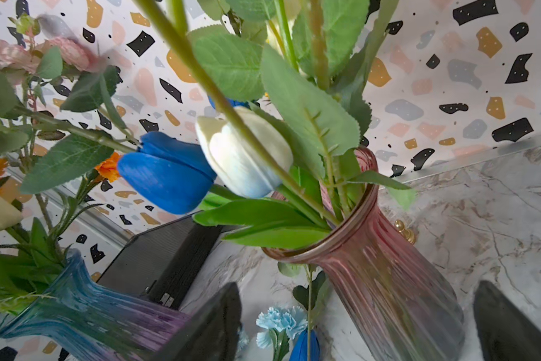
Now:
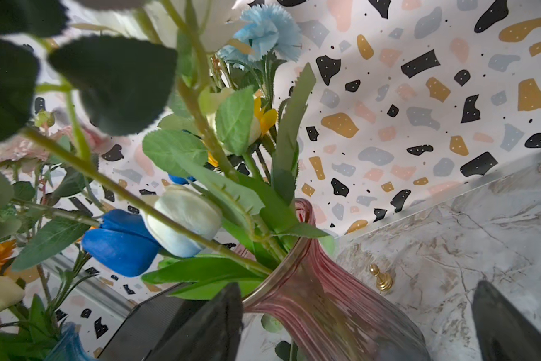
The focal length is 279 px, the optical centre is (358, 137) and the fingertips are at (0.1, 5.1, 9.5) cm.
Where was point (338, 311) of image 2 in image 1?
[389, 268]
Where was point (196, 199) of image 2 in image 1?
[269, 129]
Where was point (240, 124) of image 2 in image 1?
[335, 36]
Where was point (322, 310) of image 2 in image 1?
[375, 266]
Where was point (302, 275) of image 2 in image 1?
[362, 231]
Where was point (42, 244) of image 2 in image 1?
[56, 165]
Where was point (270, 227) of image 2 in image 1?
[342, 172]
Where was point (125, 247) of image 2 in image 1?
[174, 179]
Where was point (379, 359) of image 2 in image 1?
[420, 312]
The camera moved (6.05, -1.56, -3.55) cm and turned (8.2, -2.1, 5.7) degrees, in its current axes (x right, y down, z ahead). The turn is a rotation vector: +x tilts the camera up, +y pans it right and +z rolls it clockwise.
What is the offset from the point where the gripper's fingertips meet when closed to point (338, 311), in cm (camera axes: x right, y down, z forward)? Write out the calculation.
In image 1: (389, 268)
Lens distortion: small
Without the rotation = (389, 268) rotated by (-8.2, 2.1, -5.7) degrees = (419, 317)
Disparity in x = 419 − 338 = 81 px
Pixels from centre = 419 − 358 = 61 px
Depth = (focal length × move right − pixels from centre × move ahead) / disparity = (279 × 6.05 − 61 × (-3.55)) / 81 = (1687.95 − (-216.55)) / 81 = 1904.5 / 81 = 23.5 cm
Right of the camera ≈ -1.7 cm
Down from the camera ≈ 13.7 cm
From the fingertips = (right, down, depth) − fingertips = (-1.7, 13.7, 23.5) − (0.1, 5.1, 9.5) = (-1.8, 8.6, 14.0) cm
If I closed now, would that point be between the fingertips? no
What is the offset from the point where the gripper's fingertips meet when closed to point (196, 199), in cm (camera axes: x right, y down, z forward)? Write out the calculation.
In image 1: (269, 129)
Lens distortion: small
Without the rotation = (269, 129) rotated by (-8.2, 2.1, -5.7) degrees = (281, 177)
Disparity in x = 281 − 196 = 85 px
Pixels from centre = 281 − 358 = -77 px
Depth = (focal length × move right − pixels from centre × move ahead) / disparity = (279 × 6.05 − (-77) × (-3.55)) / 85 = (1687.95 − 273.35) / 85 = 1414.6 / 85 = 16.6 cm
Right of the camera ≈ -9.6 cm
Down from the camera ≈ 3.5 cm
From the fingertips = (right, down, depth) − fingertips = (-9.6, 3.5, 16.6) − (0.1, 5.1, 9.5) = (-9.7, -1.6, 7.1) cm
If I closed now, would that point be between the fingertips? no
